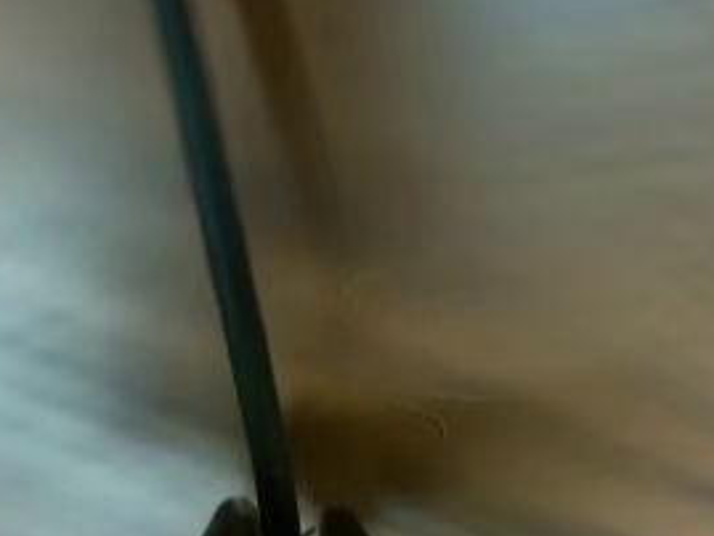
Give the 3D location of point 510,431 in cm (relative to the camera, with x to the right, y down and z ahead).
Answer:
(1.8, 1.9, 10.4)

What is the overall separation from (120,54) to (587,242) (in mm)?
54

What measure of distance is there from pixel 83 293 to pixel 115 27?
0.030 meters

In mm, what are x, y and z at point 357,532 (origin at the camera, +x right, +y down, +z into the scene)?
(0, 26, 86)

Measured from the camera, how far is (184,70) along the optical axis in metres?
0.088

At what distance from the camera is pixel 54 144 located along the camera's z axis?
0.090 metres

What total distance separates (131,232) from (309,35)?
0.029 m

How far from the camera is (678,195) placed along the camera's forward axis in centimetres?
9.4

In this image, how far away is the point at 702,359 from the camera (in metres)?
0.101

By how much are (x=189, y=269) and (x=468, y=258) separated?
3.1 centimetres

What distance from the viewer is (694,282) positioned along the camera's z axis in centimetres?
9.8

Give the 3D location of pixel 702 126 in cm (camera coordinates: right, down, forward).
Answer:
(3.6, -1.5, 9.2)

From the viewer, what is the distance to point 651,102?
9.1cm

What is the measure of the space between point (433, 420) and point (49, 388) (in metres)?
0.045

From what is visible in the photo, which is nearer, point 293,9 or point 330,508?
point 293,9

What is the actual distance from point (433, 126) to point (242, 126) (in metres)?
0.020

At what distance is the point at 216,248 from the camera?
0.094m

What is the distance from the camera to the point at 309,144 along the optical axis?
0.298 feet

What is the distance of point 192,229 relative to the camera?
0.307ft
